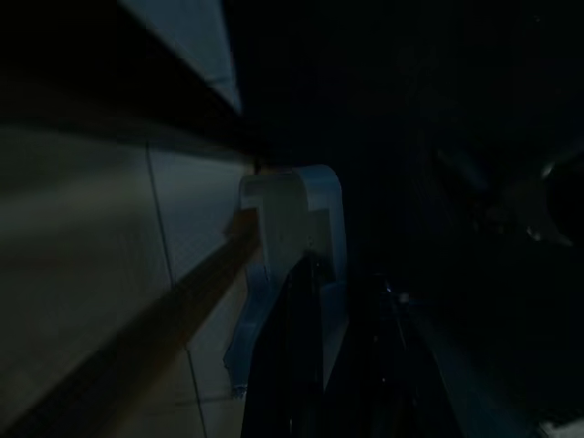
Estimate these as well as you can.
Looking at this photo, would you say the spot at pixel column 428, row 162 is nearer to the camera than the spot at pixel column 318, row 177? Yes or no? No
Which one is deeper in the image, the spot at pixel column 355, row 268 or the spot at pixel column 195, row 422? The spot at pixel column 195, row 422
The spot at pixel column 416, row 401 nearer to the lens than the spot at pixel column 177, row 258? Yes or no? Yes
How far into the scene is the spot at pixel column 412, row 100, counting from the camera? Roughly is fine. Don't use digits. Six hundred millimetres
